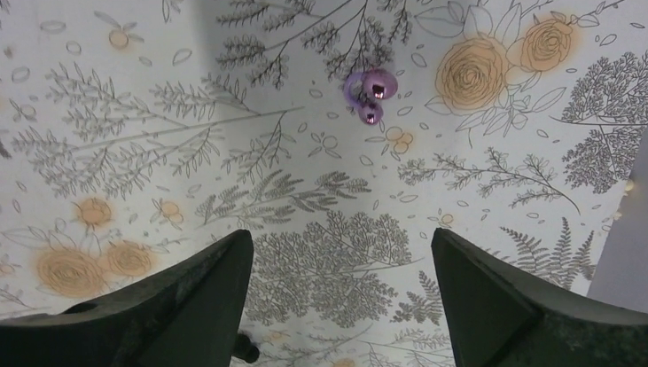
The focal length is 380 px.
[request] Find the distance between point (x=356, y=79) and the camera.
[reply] 19.7 cm, roughly.
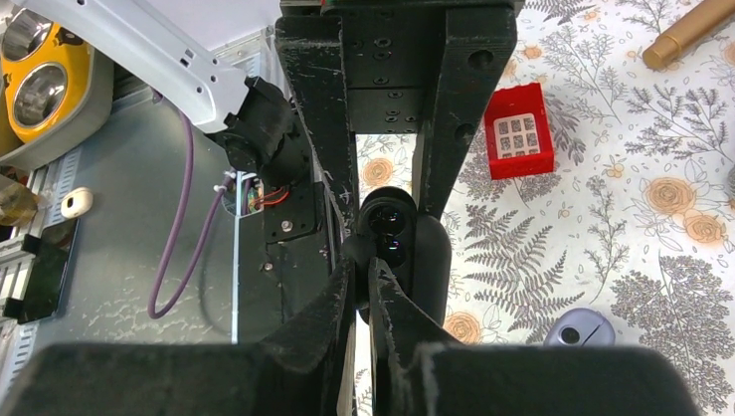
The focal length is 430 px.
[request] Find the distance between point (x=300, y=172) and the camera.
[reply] 55.1 cm, roughly.
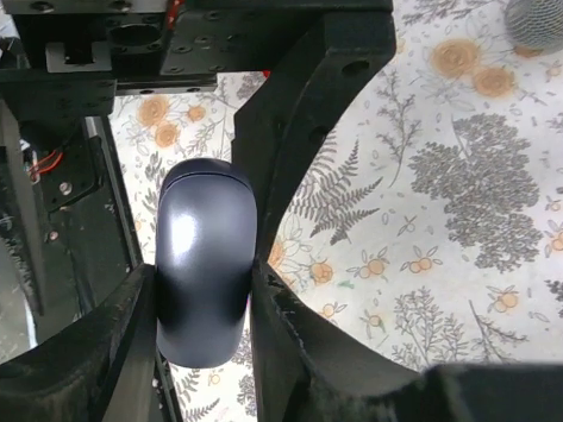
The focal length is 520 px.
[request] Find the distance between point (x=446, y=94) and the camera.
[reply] 46.2 cm, roughly.
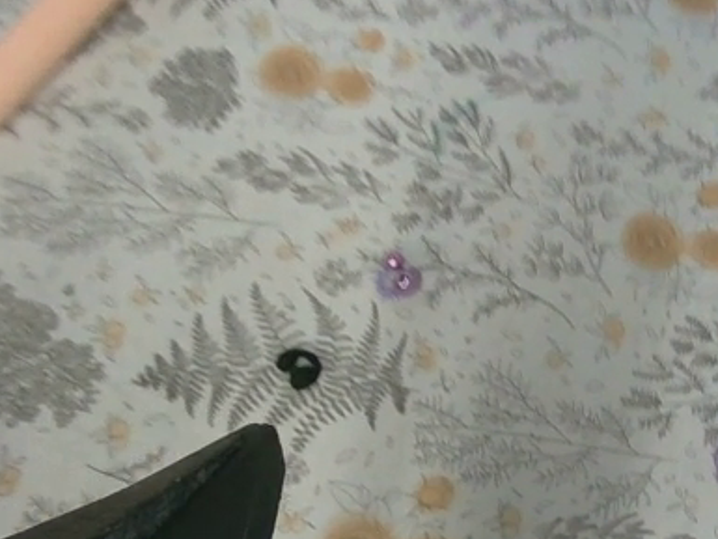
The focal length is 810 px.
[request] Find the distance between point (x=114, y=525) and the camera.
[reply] 9.8 cm, roughly.
